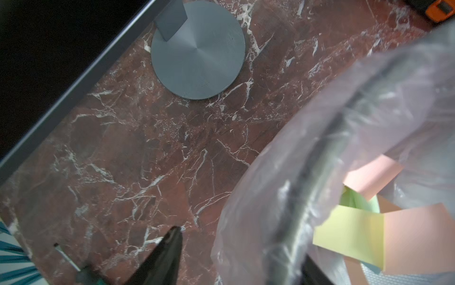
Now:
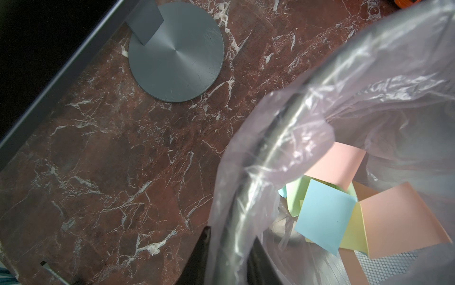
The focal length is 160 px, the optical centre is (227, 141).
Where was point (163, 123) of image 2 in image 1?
[180, 119]
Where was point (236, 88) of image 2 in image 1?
[254, 89]
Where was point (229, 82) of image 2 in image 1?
[247, 83]
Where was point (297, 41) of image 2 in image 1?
[319, 47]
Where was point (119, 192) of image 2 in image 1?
[132, 183]
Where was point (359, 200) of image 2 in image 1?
[382, 212]
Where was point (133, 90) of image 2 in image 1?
[152, 85]
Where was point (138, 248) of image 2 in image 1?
[146, 240]
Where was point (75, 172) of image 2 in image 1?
[92, 159]
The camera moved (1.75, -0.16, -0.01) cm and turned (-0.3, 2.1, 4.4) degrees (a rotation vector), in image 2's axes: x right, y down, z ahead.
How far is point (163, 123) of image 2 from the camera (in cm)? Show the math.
Match in image 1: (180, 119)
Lens distortion: small
With the camera's turn undone = (180, 119) rotated by (0.3, -2.1, -4.4) degrees = (172, 122)
Parallax in x = 172 - 163 = 9 px, too small to triangulate
Depth by eye ≈ 33.2 cm
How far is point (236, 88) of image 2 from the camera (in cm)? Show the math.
Match in image 1: (254, 89)
Lens distortion: small
With the camera's turn undone = (254, 89) rotated by (0.3, -2.1, -4.4) degrees = (244, 87)
Parallax in x = 244 - 236 = 8 px, too small to triangulate
Depth by eye ≈ 33.3 cm
